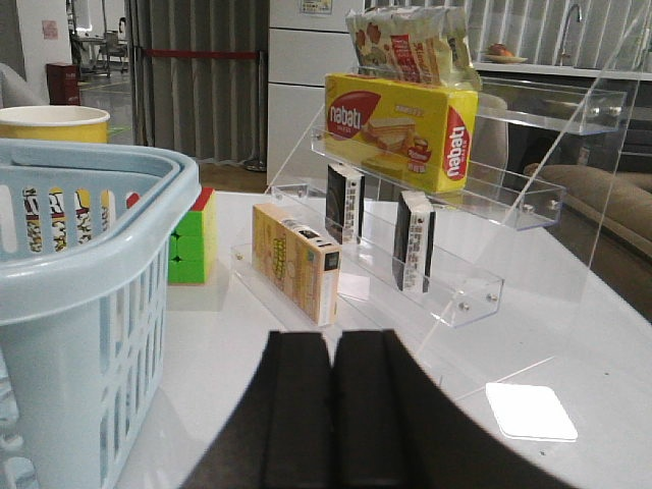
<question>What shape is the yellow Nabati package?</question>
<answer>It is a rectangular box.</answer>
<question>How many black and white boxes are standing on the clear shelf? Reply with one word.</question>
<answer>Two</answer>
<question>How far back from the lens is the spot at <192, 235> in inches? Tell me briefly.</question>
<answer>Around 21.8 inches.</answer>
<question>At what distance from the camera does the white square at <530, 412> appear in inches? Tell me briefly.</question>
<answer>Its depth is about 16.1 inches.</answer>
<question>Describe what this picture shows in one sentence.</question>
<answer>A white table holds a light blue plastic basket and a clear tiered shelf with small boxes, a yellow and red snack box and a snack packet on it, with a room in the background.</answer>
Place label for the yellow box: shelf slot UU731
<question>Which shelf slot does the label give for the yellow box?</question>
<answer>Shelf slot UU731</answer>
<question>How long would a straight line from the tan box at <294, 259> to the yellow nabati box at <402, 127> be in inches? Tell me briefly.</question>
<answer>Estimated: 6.7 inches.</answer>
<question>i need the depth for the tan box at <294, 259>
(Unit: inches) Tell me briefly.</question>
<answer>The camera is 20.3 inches from the tan box at <294, 259>.</answer>
